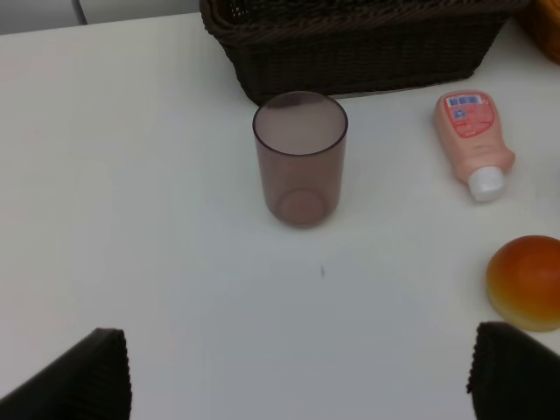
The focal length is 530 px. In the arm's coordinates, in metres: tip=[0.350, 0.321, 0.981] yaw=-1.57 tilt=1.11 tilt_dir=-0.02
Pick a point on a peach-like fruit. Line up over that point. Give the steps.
Peach-like fruit: at (526, 281)
Where the gripper would land: below the image
Gap right in the image ≈ 0.161 m
Gap up in the image ≈ 0.134 m
Image right, in the arm's axes = (cos(yaw), sin(yaw)) = (cos(-1.57), sin(-1.57)) = (0.001, -1.000)
Image up, in the arm's axes = (-sin(yaw), cos(yaw)) = (1.000, 0.001)
Move = gap right × image right + gap up × image up = 0.161 × (0.001, -1.000) + 0.134 × (1.000, 0.001) = (0.134, -0.161) m
Target = tip + move = (0.350, 0.321) + (0.134, -0.161) = (0.484, 0.160) m
Length of the move = √(0.134² + (-0.161)²) = 0.209 m
Lined up to begin with (within 0.02 m)? 0.209 ≥ 0.02, so no
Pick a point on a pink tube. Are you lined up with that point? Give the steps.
Pink tube: at (472, 140)
Where the gripper would land: below the image
Gap right in the image ≈ 0.162 m
Gap up in the image ≈ 0.275 m
Image right, in the arm's axes = (cos(yaw), sin(yaw)) = (cos(-1.57), sin(-1.57)) = (0.001, -1.000)
Image up, in the arm's axes = (-sin(yaw), cos(yaw)) = (1.000, 0.001)
Move = gap right × image right + gap up × image up = 0.162 × (0.001, -1.000) + 0.275 × (1.000, 0.001) = (0.275, -0.162) m
Target = tip + move = (0.350, 0.321) + (0.275, -0.162) = (0.625, 0.159) m
Length of the move = √(0.275² + (-0.162)²) = 0.319 m
Lined up (within 0.02 m)? 0.319 ≥ 0.02, so no
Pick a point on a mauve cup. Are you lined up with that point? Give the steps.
Mauve cup: at (300, 158)
Where the gripper would land: below the image
Gap right in the image ≈ 0.014 m
Gap up in the image ≈ 0.202 m
Image right, in the arm's axes = (cos(yaw), sin(yaw)) = (cos(-1.57), sin(-1.57)) = (0.001, -1.000)
Image up, in the arm's axes = (-sin(yaw), cos(yaw)) = (1.000, 0.001)
Move = gap right × image right + gap up × image up = 0.014 × (0.001, -1.000) + 0.202 × (1.000, 0.001) = (0.202, -0.014) m
Target = tip + move = (0.350, 0.321) + (0.202, -0.014) = (0.552, 0.307) m
Length of the move = √(0.202² + (-0.014)²) = 0.202 m
Lined up (within 0.02 m)? 0.202 ≥ 0.02, so no
